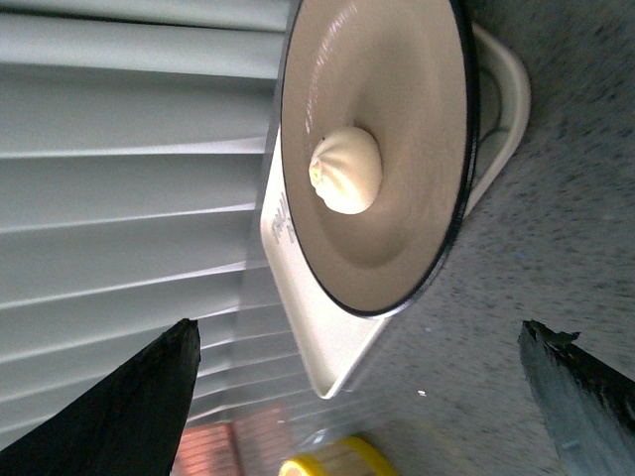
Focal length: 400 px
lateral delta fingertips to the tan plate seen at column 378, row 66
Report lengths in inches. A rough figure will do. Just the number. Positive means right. 1
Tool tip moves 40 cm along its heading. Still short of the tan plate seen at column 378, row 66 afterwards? no
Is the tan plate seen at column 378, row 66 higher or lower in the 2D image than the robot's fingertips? higher
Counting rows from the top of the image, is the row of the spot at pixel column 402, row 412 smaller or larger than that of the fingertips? larger
